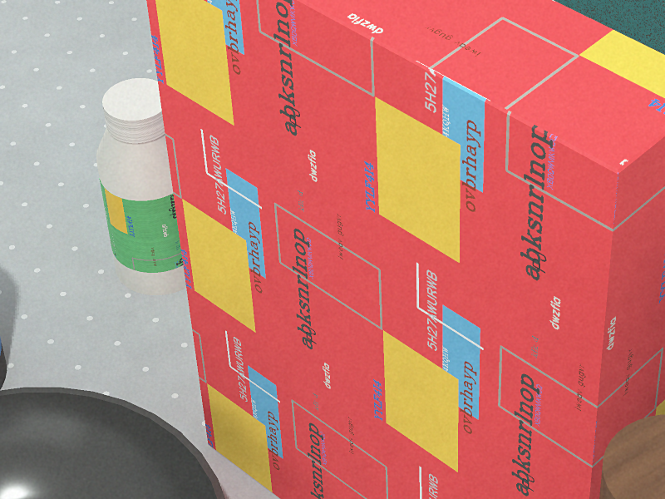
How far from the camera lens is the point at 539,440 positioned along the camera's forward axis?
59.1 cm

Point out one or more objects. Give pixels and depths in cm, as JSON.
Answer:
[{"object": "bottle", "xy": [140, 190], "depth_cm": 80.7}]

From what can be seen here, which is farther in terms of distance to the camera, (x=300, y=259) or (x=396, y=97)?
(x=300, y=259)

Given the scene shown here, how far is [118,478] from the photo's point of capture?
749 mm

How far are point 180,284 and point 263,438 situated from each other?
134 mm

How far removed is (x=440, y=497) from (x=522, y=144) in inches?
7.44

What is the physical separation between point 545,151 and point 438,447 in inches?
6.55

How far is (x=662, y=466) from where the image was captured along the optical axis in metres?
0.37

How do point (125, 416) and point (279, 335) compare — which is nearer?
point (279, 335)

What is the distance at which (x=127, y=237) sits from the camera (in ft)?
2.72

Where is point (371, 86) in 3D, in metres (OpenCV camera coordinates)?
(0.012, -0.050, 0.553)

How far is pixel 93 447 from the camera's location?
2.473 feet

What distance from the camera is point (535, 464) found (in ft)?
1.97

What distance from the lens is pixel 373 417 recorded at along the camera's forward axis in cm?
66.3

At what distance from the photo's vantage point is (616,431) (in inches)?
22.76

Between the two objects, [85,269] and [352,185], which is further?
[85,269]

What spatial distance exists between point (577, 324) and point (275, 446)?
224 mm

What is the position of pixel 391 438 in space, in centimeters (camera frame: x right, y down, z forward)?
(2.2, 7.0, 66.3)
